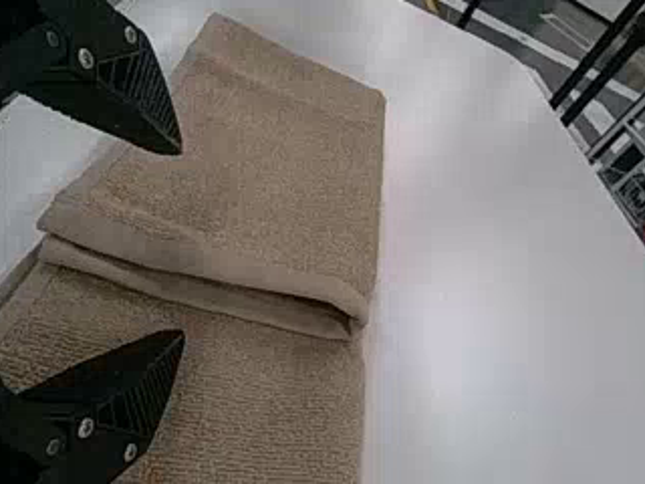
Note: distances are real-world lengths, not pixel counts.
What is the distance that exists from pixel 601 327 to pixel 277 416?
287 mm

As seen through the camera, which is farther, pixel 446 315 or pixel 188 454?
pixel 446 315

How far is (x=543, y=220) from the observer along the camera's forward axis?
1.385 ft

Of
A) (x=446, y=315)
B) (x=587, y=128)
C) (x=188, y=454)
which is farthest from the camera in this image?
(x=587, y=128)

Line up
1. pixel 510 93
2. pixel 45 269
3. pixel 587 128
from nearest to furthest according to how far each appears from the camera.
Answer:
1. pixel 45 269
2. pixel 510 93
3. pixel 587 128

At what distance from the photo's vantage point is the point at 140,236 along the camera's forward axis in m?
0.216

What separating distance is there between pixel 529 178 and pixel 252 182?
33.7 cm

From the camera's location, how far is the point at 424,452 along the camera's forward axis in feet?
0.698

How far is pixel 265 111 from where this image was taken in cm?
33.8

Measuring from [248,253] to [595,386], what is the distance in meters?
0.253

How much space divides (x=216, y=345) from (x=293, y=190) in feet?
0.402

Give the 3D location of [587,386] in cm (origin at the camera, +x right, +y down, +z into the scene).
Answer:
(18.2, 9.9, 28.9)

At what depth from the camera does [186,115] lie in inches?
11.74

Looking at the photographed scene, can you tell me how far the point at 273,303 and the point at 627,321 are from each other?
32.1 cm

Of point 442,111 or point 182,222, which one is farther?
point 442,111

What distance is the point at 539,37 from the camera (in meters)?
5.414

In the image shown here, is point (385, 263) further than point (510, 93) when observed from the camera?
No

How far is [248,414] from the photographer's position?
0.188 m

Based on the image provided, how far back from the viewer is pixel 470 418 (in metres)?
0.236

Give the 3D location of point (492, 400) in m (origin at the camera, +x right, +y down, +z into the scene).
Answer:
(0.100, 0.093, 0.250)

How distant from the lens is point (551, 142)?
0.583m

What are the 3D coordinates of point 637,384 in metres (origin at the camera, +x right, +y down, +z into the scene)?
(0.234, 0.106, 0.310)

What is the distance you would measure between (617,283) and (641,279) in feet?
0.161
